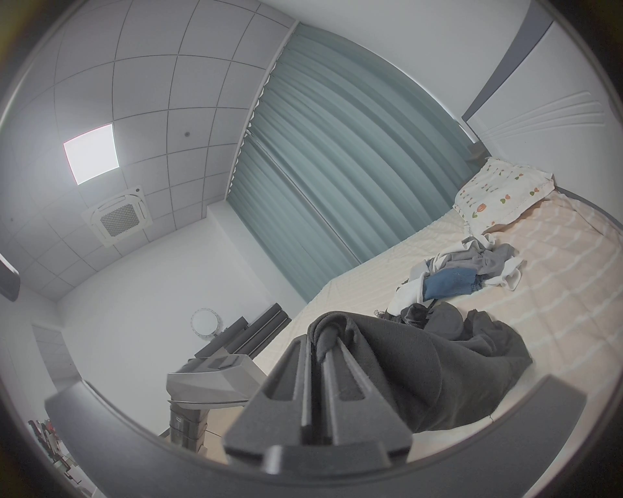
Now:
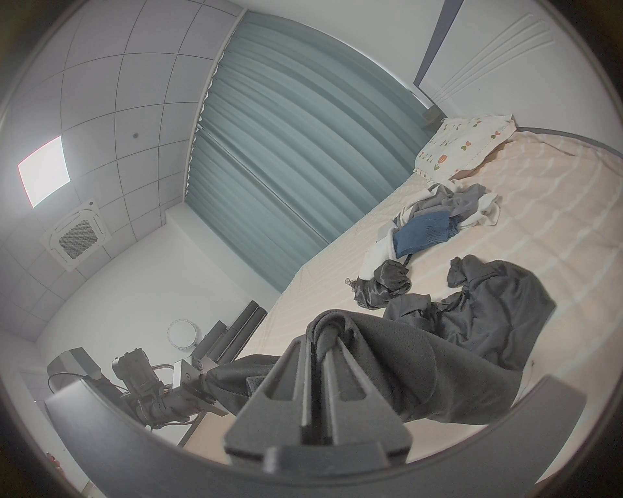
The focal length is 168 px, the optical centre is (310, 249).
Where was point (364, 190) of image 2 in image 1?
[401, 216]
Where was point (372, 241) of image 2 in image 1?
[404, 274]
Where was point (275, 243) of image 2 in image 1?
[308, 253]
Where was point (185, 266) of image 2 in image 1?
[218, 260]
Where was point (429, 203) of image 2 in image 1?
[461, 256]
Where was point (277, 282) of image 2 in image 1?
[304, 291]
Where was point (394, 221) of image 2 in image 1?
[427, 264]
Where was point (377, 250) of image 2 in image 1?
[407, 290]
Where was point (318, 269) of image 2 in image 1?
[347, 289]
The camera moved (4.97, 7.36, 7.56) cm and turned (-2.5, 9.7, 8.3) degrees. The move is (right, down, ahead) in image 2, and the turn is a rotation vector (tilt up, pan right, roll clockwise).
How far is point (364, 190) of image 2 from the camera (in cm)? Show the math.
In image 1: (401, 216)
Lens distortion: too large to triangulate
Estimated depth ≈ 158.3 cm
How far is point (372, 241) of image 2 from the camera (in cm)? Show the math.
In image 1: (404, 274)
Lens distortion: too large to triangulate
Estimated depth ≈ 83.5 cm
